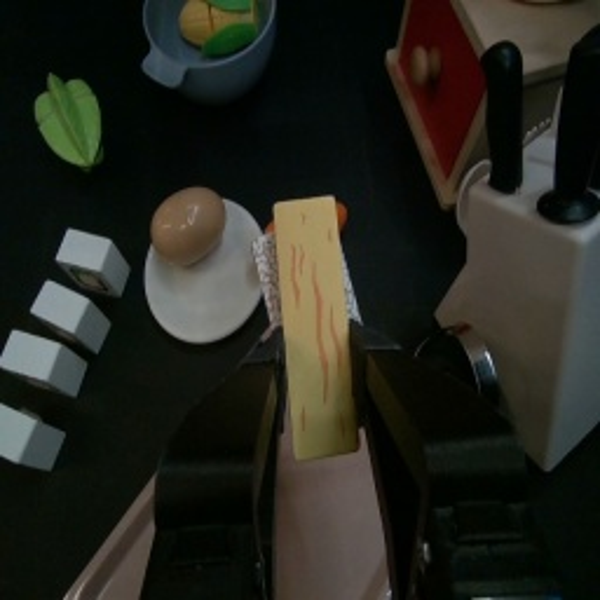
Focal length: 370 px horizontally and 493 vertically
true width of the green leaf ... 2.1 in
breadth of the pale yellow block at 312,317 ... 0.9 in
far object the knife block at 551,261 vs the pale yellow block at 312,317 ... the knife block
